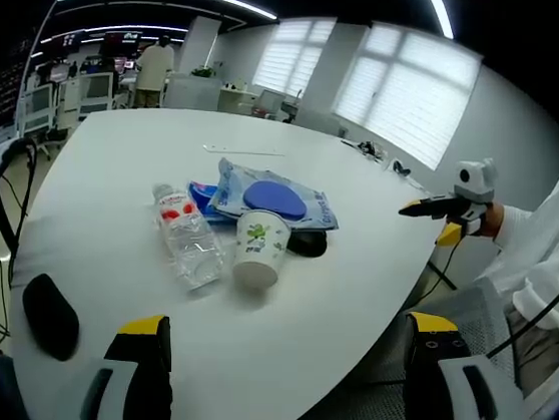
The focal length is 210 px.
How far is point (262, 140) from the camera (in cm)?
78.2
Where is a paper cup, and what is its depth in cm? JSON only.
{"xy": [262, 232], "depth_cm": 25.0}
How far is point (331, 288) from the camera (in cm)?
29.8
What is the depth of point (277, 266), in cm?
23.9
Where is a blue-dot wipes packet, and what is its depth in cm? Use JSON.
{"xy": [235, 177], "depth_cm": 34.3}
